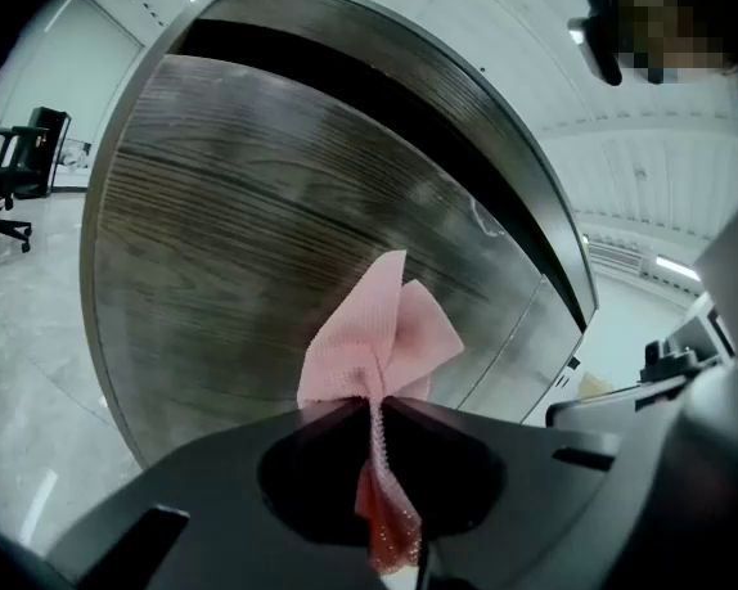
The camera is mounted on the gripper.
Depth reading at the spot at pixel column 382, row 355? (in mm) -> 113 mm
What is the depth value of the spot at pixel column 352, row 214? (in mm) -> 100 mm
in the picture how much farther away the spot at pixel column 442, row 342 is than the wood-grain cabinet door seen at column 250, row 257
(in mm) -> 32 mm
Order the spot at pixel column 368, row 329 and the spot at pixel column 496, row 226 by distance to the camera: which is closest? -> the spot at pixel column 368, row 329
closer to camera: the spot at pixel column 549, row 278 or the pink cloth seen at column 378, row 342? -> the pink cloth seen at column 378, row 342
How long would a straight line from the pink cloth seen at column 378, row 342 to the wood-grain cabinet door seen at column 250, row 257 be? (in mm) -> 86 mm
